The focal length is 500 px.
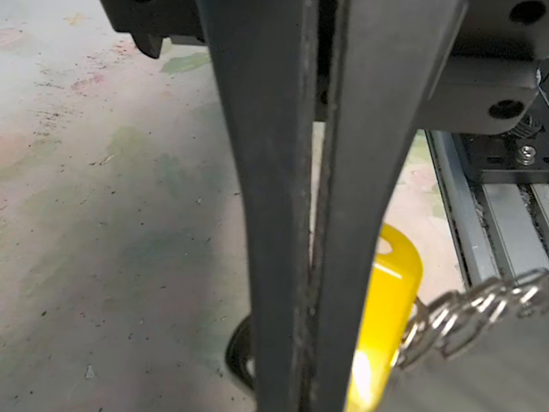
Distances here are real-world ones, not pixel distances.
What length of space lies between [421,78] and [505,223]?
0.835ft

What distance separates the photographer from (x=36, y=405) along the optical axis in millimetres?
229

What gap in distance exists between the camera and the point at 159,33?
0.10 metres

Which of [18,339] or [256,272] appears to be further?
[18,339]

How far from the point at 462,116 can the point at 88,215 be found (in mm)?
256

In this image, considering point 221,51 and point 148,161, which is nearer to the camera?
point 221,51

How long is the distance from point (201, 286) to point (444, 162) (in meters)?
0.18

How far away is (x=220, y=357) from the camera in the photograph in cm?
24.0

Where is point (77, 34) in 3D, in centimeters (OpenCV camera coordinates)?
(-18.5, -15.0, 47.4)

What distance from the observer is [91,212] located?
1.019ft

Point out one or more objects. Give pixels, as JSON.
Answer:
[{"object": "key", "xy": [385, 316]}, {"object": "keyring", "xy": [523, 370]}]

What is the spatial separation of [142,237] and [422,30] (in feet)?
0.83

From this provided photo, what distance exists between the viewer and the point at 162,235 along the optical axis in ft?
0.97

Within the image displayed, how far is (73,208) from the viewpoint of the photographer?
314mm

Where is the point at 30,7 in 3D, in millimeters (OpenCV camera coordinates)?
(-251, -191, 521)

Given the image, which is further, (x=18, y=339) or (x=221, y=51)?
(x=18, y=339)

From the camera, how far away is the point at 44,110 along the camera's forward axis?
0.39 metres

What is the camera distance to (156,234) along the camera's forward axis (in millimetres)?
295
